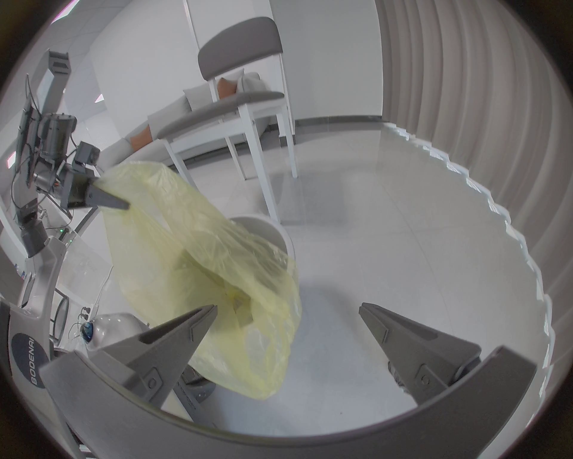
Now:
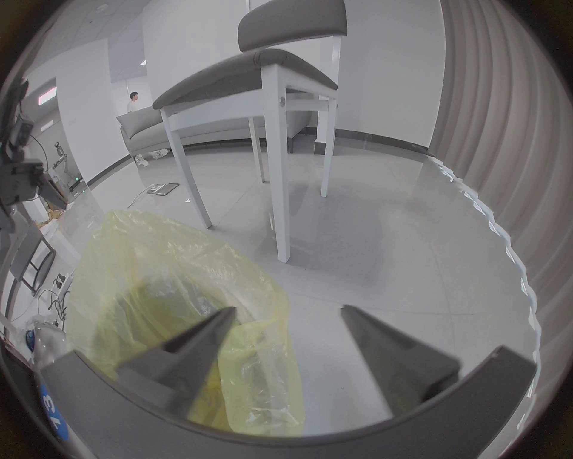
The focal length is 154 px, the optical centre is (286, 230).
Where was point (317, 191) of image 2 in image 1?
[289, 175]
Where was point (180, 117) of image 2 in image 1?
[183, 142]
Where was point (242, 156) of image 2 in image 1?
[220, 163]
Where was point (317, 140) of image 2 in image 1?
[280, 135]
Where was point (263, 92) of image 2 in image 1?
[242, 121]
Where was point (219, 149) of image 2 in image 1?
[197, 164]
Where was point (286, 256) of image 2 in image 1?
[278, 221]
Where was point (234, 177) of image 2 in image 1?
[220, 182]
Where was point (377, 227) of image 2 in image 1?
[341, 188]
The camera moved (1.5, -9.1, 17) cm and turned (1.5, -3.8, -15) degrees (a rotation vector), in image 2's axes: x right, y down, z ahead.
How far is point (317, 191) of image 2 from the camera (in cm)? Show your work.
In image 1: (289, 175)
Lens distortion: small
With the camera's turn undone = (289, 175) rotated by (-1.5, 3.8, 15) degrees = (313, 183)
Parallax in y = 183 - 191 = -8 px, too small to triangulate
Depth by eye: about 68.7 cm
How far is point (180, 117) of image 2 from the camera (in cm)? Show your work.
In image 1: (183, 142)
Lens distortion: too large to triangulate
Depth by eye: about 25.9 cm
